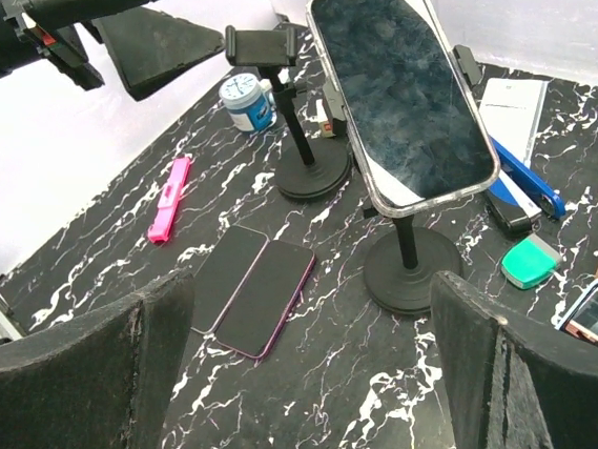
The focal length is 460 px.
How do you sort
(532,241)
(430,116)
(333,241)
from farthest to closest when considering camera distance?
(333,241), (532,241), (430,116)

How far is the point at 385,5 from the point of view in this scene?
11.04 inches

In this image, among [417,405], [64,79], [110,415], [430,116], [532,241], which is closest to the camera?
[110,415]

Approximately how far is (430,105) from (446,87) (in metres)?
0.015

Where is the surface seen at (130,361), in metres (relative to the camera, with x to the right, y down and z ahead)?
(-0.038, 0.031, 0.105)

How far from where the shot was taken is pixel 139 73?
0.324 m

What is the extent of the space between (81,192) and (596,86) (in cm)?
81.3

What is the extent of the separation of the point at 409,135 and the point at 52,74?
0.663 meters

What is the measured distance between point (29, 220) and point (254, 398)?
0.531 m

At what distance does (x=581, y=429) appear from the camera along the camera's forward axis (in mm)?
58

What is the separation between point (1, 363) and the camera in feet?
0.249

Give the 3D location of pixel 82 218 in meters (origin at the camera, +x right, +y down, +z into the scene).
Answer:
(-0.346, -0.010, 0.758)

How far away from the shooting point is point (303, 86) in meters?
0.545

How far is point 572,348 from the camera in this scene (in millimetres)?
79

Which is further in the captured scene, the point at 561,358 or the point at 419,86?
the point at 419,86

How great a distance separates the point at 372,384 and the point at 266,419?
11.6 centimetres

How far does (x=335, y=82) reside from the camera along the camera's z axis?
0.270m

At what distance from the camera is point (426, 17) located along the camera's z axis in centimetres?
27.5

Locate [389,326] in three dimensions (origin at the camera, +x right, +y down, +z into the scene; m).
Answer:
(0.099, 0.110, 0.487)

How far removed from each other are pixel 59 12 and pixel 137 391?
8.00 inches

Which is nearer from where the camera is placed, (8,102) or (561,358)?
(561,358)

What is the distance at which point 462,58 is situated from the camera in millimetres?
263

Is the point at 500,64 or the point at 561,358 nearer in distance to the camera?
the point at 561,358
